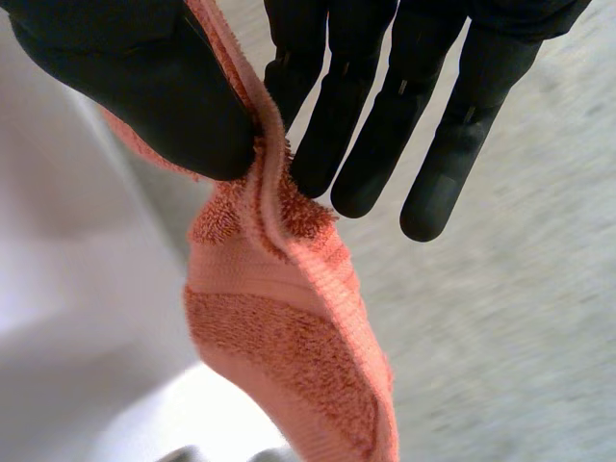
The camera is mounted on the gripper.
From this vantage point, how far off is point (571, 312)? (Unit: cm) 51.0 cm
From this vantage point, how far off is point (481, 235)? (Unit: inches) 20.4 in
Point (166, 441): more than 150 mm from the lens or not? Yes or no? yes
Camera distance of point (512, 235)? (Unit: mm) 514 mm
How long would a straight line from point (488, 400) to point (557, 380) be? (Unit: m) 0.096 m
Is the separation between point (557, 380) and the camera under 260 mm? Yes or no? no
